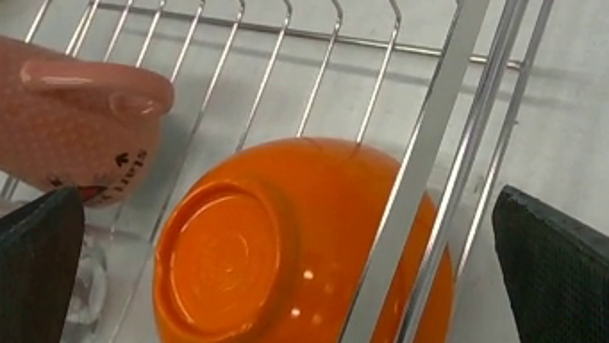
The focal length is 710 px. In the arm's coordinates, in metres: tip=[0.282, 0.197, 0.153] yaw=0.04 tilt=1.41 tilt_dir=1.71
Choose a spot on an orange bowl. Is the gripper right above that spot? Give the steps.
Orange bowl: at (265, 245)
Going straight down, the gripper lands at: (424, 262)
Error right in the image ≈ -0.047 m
Error up in the image ≈ 0.010 m
Image right, in the arm's axes = (cos(yaw), sin(yaw)) = (cos(0.04), sin(0.04)) = (0.999, 0.040)
Image up, in the arm's axes = (-sin(yaw), cos(yaw)) = (-0.040, 0.999)
Move = error right * image right + error up * image up = -0.047 * (0.999, 0.040) + 0.010 * (-0.040, 0.999) = (-0.047, 0.008) m
Goal = tip + move = (0.282, 0.197) + (-0.047, 0.008) = (0.235, 0.205) m
Distance to move = sqrt((-0.047)^2 + 0.008^2) = 0.048 m
Lined up (within 0.02 m)? 0.048 >= 0.02, so no
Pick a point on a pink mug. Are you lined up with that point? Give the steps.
Pink mug: at (50, 117)
Going straight down, the gripper lands at: (424, 262)
Error right in the image ≈ -0.156 m
Error up in the image ≈ 0.084 m
Image right, in the arm's axes = (cos(yaw), sin(yaw)) = (cos(0.04), sin(0.04)) = (0.999, 0.040)
Image up, in the arm's axes = (-sin(yaw), cos(yaw)) = (-0.040, 0.999)
Move = error right * image right + error up * image up = -0.156 * (0.999, 0.040) + 0.084 * (-0.040, 0.999) = (-0.159, 0.078) m
Goal = tip + move = (0.282, 0.197) + (-0.159, 0.078) = (0.123, 0.275) m
Distance to move = sqrt((-0.159)^2 + 0.078^2) = 0.177 m
Lined up (within 0.02 m)? 0.177 >= 0.02, so no
